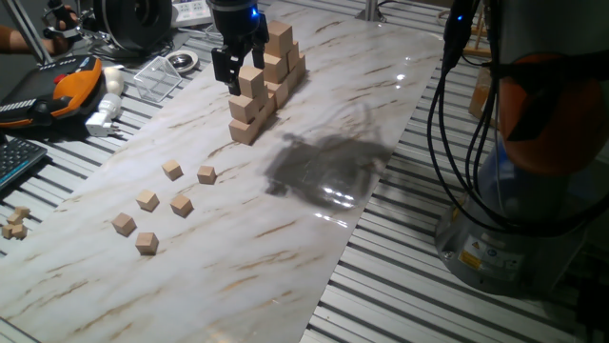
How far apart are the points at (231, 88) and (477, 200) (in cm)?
46.2
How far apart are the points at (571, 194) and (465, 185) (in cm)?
14.9
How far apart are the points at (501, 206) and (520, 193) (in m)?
0.03
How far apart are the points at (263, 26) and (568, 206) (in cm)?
59.2
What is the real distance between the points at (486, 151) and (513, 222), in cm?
11.8
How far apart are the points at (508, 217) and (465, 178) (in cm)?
9.8
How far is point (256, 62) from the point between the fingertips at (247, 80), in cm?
4.5
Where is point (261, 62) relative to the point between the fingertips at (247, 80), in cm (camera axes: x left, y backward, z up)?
-2.5, -1.1, 3.8
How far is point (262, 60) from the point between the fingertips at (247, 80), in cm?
4.9
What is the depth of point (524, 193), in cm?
65.3
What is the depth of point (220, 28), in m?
0.73
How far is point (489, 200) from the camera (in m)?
0.67
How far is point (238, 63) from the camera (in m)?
0.77
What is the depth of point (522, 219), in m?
0.65
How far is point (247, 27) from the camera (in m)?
0.73
